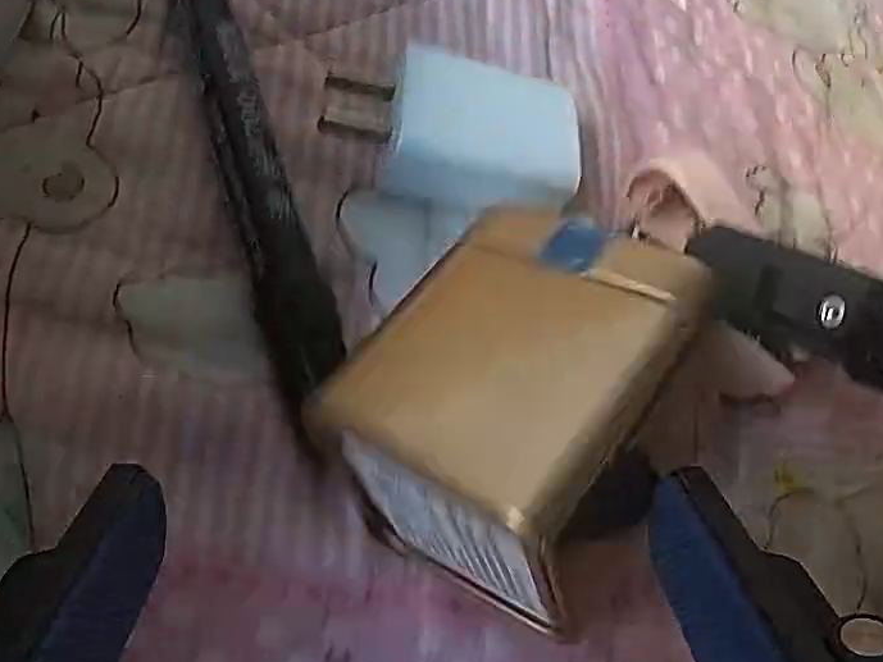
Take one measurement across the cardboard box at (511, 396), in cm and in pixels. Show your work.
Physical size ≈ 4.3 cm
Edges: (372, 335), (623, 446)
Size in the image = √((623 − 372)² + (446 − 335)²) = 274 px
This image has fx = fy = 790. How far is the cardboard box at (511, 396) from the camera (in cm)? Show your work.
Depth = focal length × physical size ÷ size in the image = 790 × 4.3 ÷ 274 = 12.4 cm
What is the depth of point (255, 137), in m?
0.157
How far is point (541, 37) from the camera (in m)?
0.204
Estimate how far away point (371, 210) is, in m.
0.165
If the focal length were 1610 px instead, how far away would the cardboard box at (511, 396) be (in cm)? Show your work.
Depth = focal length × physical size ÷ size in the image = 1610 × 4.3 ÷ 274 = 25.3 cm
